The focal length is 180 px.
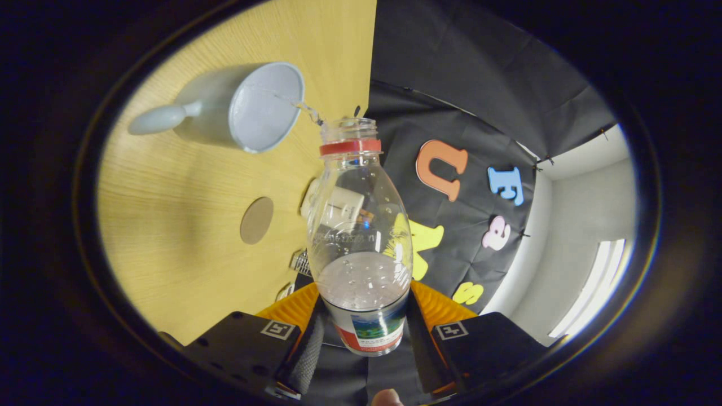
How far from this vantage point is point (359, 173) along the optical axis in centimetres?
9.0

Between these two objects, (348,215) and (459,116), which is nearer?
(348,215)

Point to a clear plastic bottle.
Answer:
[358,236]

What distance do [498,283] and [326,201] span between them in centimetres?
158.3

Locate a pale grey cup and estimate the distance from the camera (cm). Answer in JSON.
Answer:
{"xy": [253, 107], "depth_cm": 10.1}

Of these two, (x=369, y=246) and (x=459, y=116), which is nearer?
(x=369, y=246)

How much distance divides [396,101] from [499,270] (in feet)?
4.878

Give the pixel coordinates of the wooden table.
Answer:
(186,186)

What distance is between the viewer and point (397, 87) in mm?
846

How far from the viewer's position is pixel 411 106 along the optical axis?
2.911 feet

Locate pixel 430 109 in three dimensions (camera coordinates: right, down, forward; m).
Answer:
(0.384, -0.682, 0.897)

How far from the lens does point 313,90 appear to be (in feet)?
1.132

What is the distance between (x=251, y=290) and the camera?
1.237ft

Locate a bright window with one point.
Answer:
[592, 287]

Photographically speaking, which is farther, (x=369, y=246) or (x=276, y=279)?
(x=276, y=279)

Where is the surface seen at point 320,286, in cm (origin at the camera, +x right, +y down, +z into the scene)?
(-2.8, 5.3, 10.1)

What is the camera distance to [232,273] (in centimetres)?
29.5

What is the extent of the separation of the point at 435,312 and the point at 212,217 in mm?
326

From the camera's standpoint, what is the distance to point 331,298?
0.096 m

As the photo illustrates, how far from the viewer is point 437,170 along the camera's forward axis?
92.2cm

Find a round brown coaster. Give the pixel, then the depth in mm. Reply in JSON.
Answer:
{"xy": [256, 220], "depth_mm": 351}
